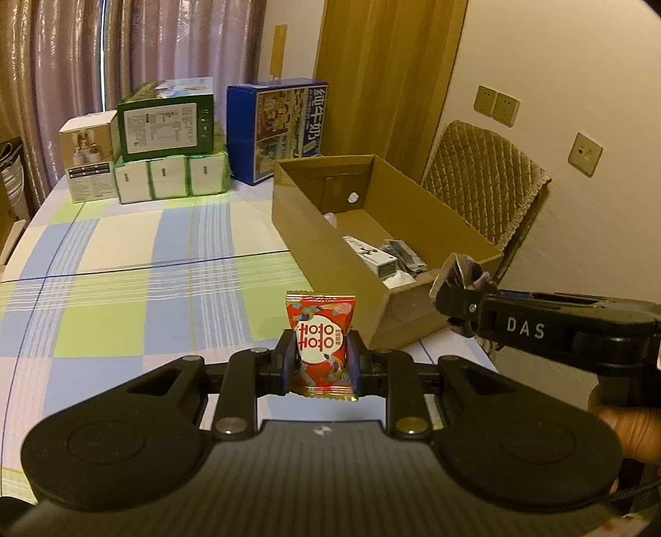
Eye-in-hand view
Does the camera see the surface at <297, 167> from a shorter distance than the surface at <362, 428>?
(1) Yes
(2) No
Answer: (2) No
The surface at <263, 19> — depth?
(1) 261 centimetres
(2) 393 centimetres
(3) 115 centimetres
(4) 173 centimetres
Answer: (3) 115 centimetres
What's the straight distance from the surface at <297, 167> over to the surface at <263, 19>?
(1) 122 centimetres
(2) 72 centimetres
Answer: (1) 122 centimetres
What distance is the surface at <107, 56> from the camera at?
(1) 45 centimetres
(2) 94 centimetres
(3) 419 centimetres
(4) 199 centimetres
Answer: (2) 94 centimetres
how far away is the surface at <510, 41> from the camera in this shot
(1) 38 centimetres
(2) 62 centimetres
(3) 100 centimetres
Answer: (2) 62 centimetres
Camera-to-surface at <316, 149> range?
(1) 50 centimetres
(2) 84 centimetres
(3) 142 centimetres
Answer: (2) 84 centimetres
